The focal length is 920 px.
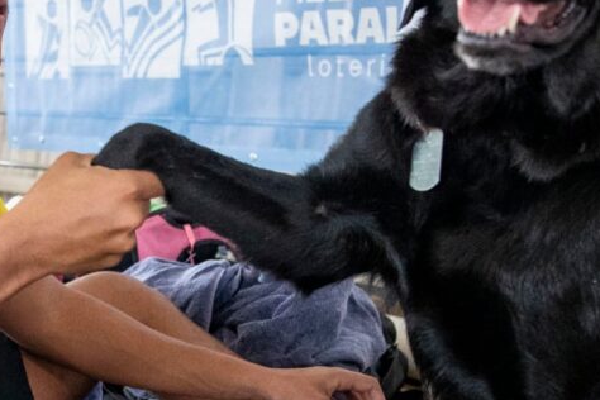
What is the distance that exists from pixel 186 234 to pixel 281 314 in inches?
21.6

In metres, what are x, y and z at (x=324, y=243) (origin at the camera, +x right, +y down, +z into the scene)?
(0.04, 0.07, 1.47)

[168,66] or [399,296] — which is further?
[168,66]

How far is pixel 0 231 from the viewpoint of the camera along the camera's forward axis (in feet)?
3.79

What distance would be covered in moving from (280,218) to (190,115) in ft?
5.63

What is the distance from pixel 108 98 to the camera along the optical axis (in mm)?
3393

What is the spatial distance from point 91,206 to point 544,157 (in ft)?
2.17

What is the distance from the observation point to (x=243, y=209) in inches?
56.9

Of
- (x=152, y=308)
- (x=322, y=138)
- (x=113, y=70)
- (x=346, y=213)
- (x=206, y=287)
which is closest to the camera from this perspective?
(x=346, y=213)

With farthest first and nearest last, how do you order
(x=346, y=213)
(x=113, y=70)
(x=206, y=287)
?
(x=113, y=70) > (x=206, y=287) > (x=346, y=213)

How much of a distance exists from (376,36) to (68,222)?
64.6 inches

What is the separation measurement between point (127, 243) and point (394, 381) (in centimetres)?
137

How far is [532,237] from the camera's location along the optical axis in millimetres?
1345

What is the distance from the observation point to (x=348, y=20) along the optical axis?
8.97 ft

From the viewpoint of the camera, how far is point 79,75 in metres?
3.49

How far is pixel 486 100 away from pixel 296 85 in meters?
1.45

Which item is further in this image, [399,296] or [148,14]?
[148,14]

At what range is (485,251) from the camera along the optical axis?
1.36 metres

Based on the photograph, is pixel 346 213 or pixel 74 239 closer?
pixel 74 239

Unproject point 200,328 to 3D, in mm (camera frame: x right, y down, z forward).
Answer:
(-235, 303, 2157)

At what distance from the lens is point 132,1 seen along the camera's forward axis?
128 inches

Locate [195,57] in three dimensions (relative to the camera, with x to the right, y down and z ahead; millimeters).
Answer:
(-353, -479, 3086)

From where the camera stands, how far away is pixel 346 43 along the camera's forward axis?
2739 mm
